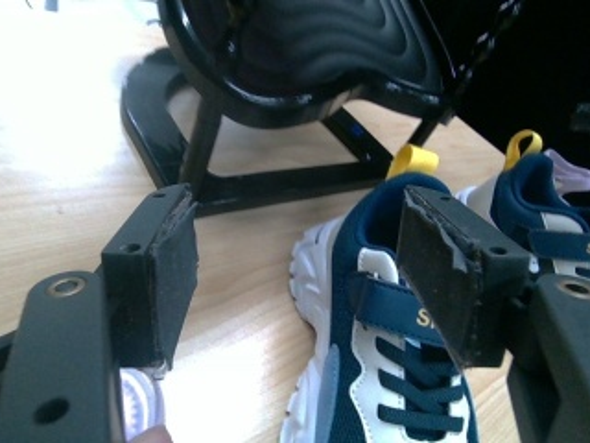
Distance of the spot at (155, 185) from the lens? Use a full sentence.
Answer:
The camera sees the spot at (155, 185) at a depth of 291 mm.
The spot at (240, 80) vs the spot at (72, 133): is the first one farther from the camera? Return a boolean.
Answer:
False
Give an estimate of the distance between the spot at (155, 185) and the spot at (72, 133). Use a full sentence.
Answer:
distance from the spot at (155, 185) to the spot at (72, 133) is roughly 77 mm
